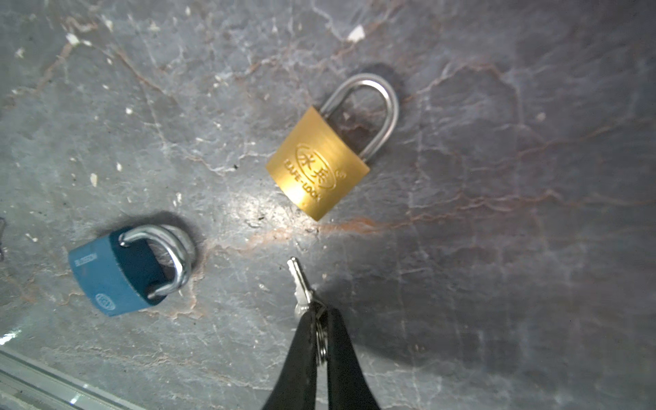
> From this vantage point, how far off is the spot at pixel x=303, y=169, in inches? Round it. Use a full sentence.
The estimated depth of the spot at pixel x=303, y=169 from the camera is 3 in.
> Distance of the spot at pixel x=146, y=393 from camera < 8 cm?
nope
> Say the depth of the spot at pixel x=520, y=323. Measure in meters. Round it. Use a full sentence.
Along the camera's viewing axis, the spot at pixel x=520, y=323 is 0.08 m out.
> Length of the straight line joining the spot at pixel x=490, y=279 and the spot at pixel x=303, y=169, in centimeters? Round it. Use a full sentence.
The spot at pixel x=303, y=169 lies at a distance from the spot at pixel x=490, y=279 of about 7 cm.
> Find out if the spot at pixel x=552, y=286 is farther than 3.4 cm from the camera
yep
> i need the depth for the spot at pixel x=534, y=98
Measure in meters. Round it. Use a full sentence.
From where the picture was taken, the spot at pixel x=534, y=98 is about 0.06 m away.
